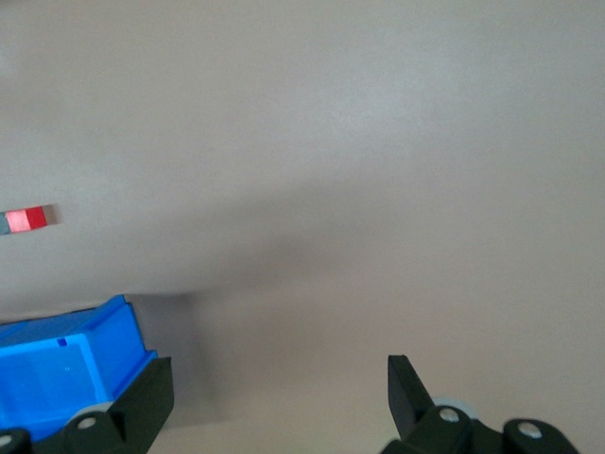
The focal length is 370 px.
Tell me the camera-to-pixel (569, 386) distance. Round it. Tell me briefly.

Looking through the camera, pixel (569, 386) is about 64 centimetres away.

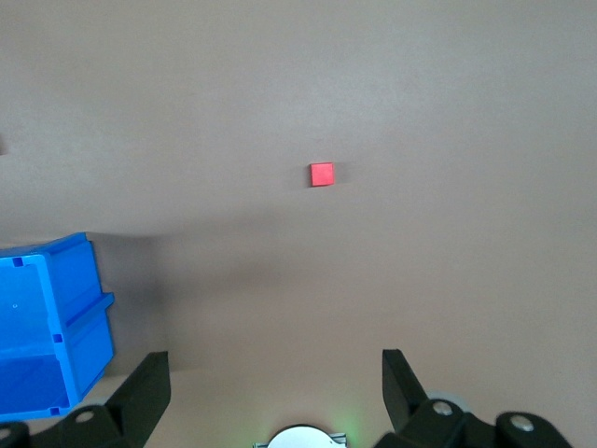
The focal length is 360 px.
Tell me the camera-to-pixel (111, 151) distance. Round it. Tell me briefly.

Looking through the camera, pixel (111, 151) is about 60 centimetres away.

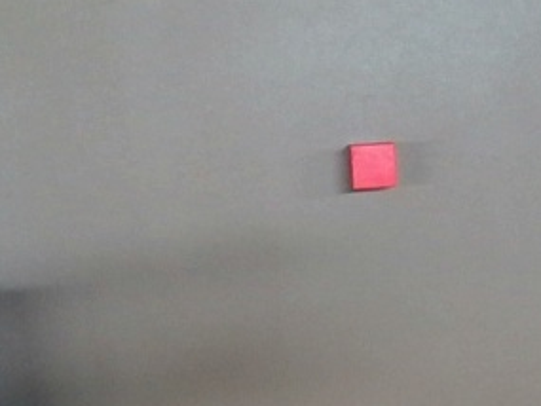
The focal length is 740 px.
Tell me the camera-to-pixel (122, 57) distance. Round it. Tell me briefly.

Looking through the camera, pixel (122, 57) is about 62 centimetres away.

